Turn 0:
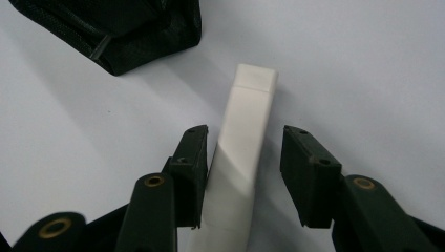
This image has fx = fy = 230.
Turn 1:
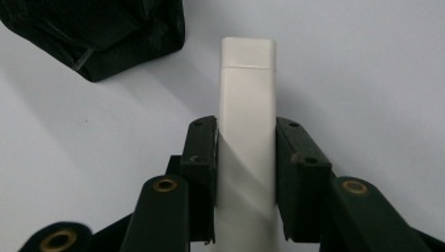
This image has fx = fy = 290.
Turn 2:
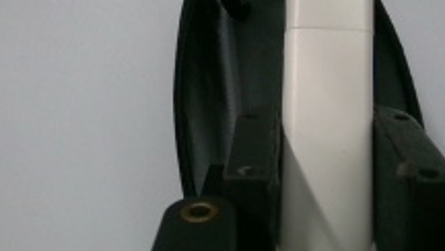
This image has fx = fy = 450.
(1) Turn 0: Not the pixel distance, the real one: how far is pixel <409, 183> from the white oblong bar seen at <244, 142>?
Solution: 0.082 m
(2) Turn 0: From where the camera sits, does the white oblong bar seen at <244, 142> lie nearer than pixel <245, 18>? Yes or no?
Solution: Yes
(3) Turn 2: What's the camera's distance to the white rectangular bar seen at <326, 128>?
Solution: 0.089 m
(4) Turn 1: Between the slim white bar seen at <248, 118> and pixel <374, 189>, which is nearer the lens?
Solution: Pixel <374, 189>
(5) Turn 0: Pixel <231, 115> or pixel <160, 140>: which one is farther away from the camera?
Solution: Pixel <160, 140>
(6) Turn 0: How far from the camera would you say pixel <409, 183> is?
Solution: 0.106 m
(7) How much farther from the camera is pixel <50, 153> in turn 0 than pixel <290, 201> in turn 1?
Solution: 0.048 m
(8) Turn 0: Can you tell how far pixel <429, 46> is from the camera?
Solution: 0.119 m
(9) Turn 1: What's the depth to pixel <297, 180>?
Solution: 0.072 m
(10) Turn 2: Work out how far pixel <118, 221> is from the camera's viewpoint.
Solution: 0.215 m
